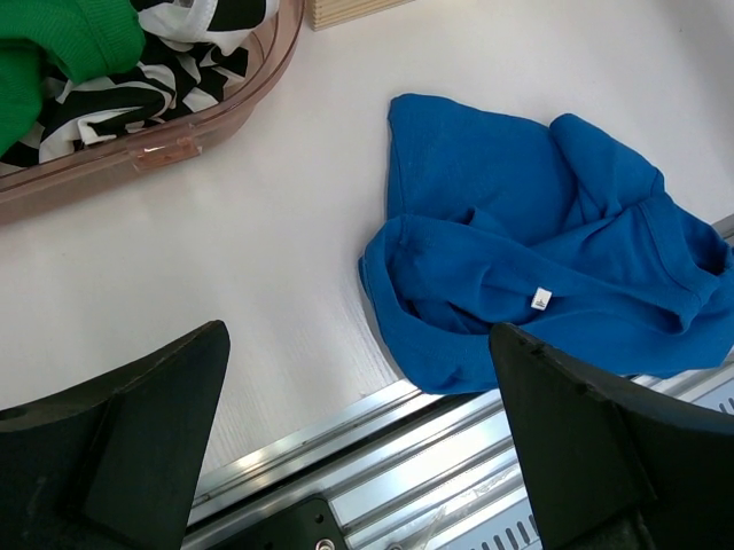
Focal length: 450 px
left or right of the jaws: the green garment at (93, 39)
left
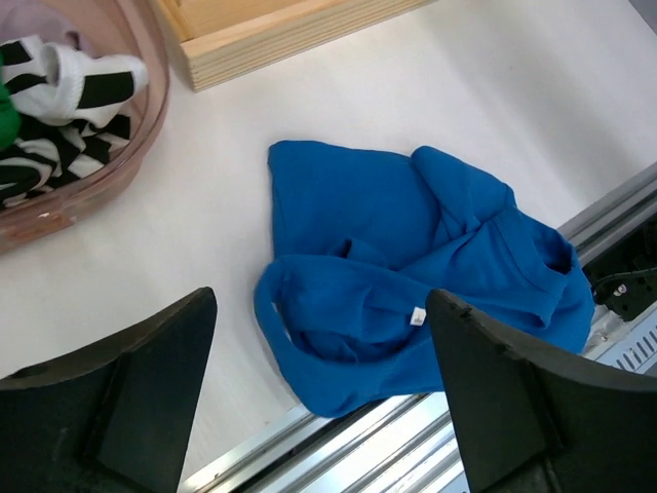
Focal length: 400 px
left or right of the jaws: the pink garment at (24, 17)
left
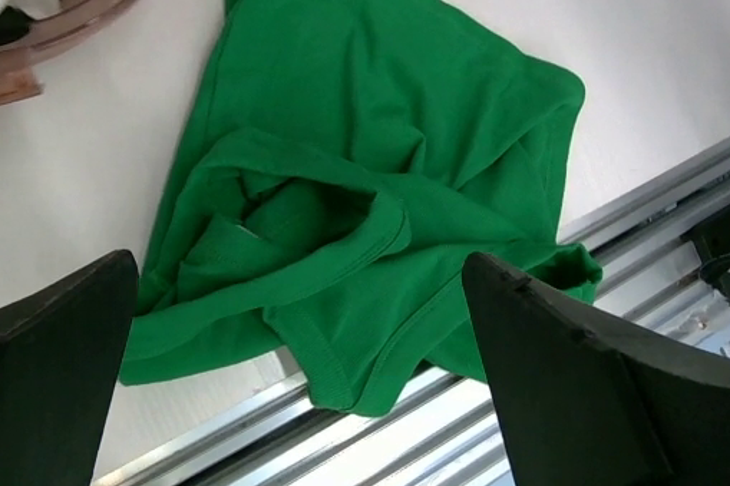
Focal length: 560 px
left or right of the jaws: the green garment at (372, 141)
right
